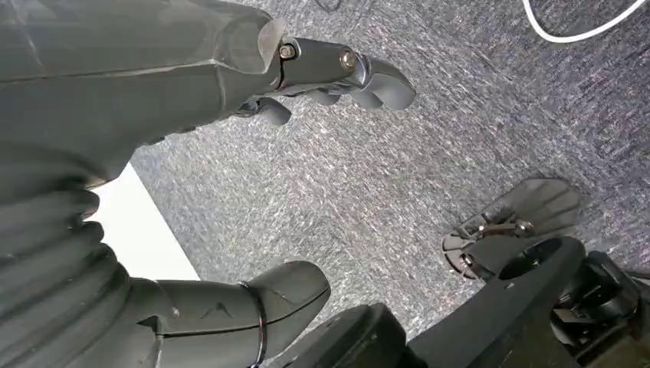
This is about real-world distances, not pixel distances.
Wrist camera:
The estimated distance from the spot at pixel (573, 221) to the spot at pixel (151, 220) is 1.3 m.
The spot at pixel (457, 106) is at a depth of 0.6 m.
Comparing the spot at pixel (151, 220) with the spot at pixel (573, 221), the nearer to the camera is the spot at pixel (573, 221).
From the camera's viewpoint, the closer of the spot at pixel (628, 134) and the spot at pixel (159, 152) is the spot at pixel (628, 134).
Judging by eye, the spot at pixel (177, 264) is 1.2 m from the camera.
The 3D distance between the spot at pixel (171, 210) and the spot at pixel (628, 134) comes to 1.3 m.
